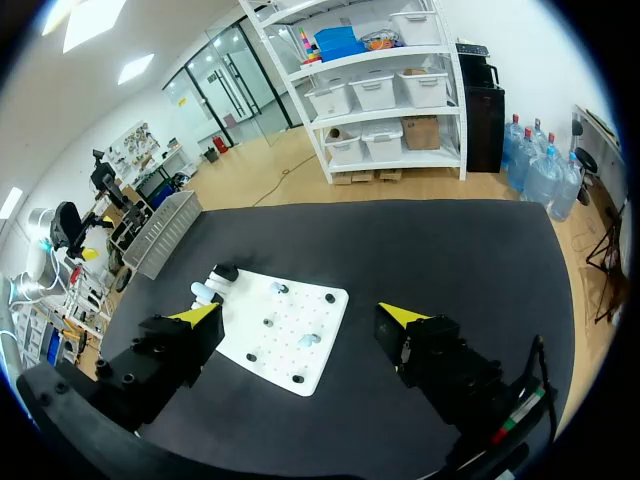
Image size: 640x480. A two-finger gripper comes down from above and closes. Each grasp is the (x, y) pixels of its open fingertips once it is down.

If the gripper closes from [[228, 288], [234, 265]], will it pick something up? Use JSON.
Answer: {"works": true}

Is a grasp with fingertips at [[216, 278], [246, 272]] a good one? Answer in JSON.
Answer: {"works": true}

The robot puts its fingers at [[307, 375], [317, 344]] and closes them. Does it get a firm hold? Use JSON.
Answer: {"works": false, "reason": "misses"}

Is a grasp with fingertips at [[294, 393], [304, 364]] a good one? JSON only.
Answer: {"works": true}

